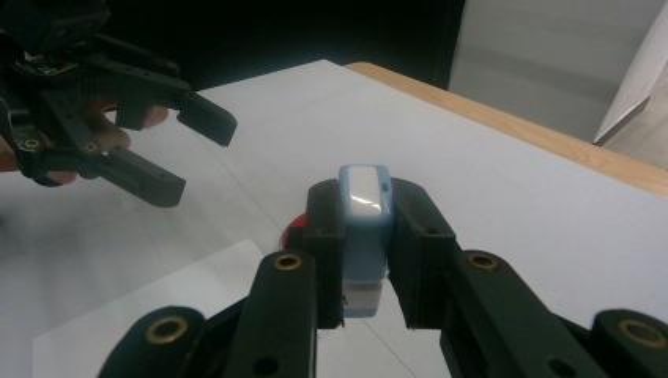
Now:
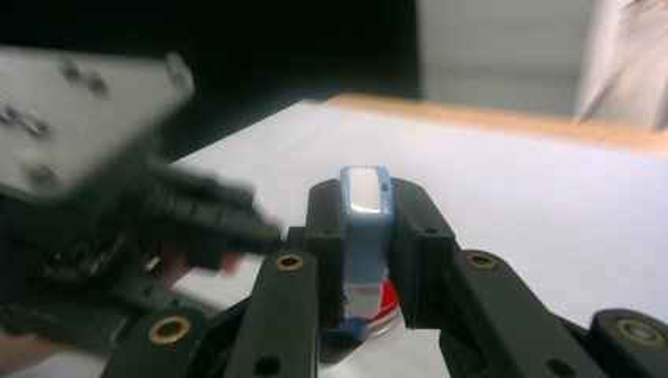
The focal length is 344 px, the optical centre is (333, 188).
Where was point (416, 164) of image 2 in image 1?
[418, 149]
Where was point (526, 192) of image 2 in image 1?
[516, 201]
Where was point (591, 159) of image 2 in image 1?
[589, 182]
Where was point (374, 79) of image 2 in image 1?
[402, 51]
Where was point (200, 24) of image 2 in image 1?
out of view
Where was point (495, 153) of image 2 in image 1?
[498, 155]
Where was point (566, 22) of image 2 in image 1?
[615, 31]
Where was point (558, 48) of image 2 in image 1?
[599, 56]
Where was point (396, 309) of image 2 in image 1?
hidden
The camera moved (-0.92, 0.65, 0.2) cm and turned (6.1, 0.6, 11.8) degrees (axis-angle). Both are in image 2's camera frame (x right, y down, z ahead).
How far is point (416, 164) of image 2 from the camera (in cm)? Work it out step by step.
Same point in image 1: (418, 149)
Lens distortion: small
Corrected for the turn = (418, 149) rotated by (-6.1, -0.6, -11.8) degrees = (408, 170)
Disparity in x = 408 - 416 = -8 px, too small to triangulate
Depth: about 38.0 cm
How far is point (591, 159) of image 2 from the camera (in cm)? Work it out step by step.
Same point in image 1: (589, 182)
Lens distortion: small
Corrected for the turn = (589, 182) rotated by (-6.1, -0.6, -11.8) degrees = (580, 167)
Disparity in x = 580 - 591 = -11 px
Pixels from centre = 580 - 333 = 247 px
Depth = (focal length * move right - pixels from centre * move ahead) / disparity = (344 * (-0.92) - 247 * 0.2) / (-11) = (-316.48 - 49.4) / (-11) = -365.88 / (-11) = 33.3 cm
